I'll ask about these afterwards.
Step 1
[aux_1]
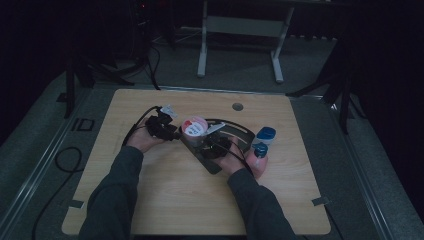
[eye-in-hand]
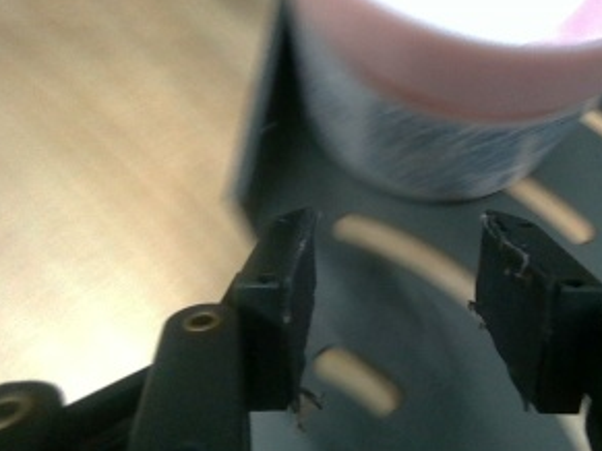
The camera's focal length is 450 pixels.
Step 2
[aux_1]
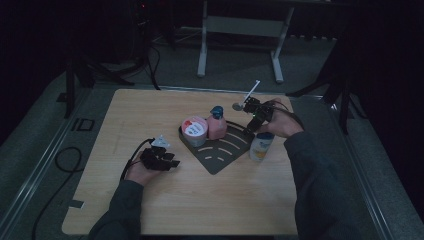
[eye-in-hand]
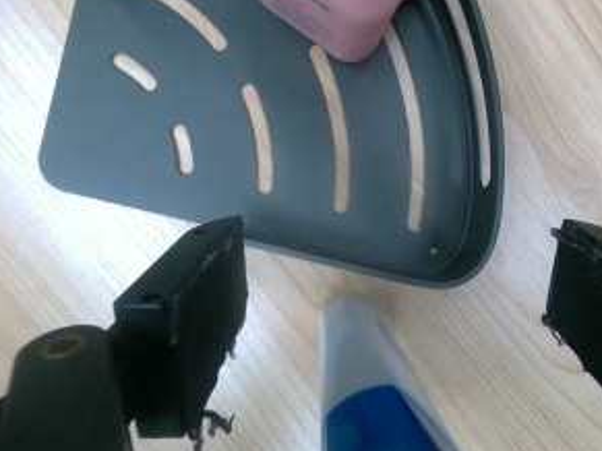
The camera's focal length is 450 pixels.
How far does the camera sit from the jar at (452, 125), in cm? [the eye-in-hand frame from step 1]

9.8 centimetres

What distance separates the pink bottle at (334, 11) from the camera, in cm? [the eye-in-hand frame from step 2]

17.1 centimetres

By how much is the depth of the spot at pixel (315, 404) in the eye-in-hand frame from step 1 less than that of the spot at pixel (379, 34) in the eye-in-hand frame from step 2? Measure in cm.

6.8 centimetres

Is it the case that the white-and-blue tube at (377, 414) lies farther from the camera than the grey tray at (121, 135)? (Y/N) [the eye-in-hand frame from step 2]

N

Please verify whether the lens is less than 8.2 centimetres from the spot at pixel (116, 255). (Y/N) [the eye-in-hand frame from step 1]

N

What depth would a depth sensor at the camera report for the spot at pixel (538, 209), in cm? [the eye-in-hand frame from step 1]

13.8 centimetres

